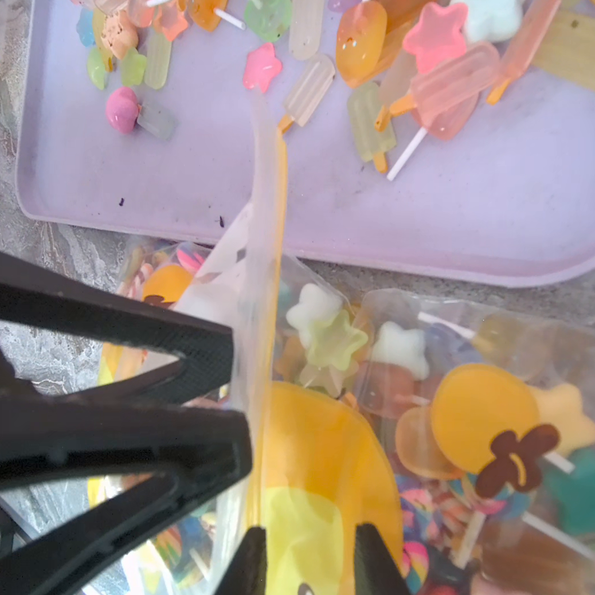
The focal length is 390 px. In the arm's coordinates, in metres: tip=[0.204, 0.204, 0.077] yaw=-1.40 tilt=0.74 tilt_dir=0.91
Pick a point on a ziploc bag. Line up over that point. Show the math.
Ziploc bag: at (308, 455)
Spot straight below the gripper: (345, 517)
Offset right in the picture ~ -0.012 m
Offset up in the picture ~ 0.015 m
Picture right, in the arm's axes = (cos(yaw), sin(yaw)) = (cos(-1.40), sin(-1.40)) = (0.170, -0.985)
Picture up, in the arm's axes = (-sin(yaw), cos(yaw)) = (0.985, 0.170)
Move = offset right * picture right + offset up * picture up = -0.012 * (0.170, -0.985) + 0.015 * (0.985, 0.170) = (0.013, 0.014) m
Goal = tip + move = (0.204, 0.204) + (0.013, 0.014) = (0.217, 0.218) m
Length of the move = sqrt(0.013**2 + 0.014**2) = 0.019 m
Lined up before moving (within 0.02 m)? 0.019 < 0.02, so yes
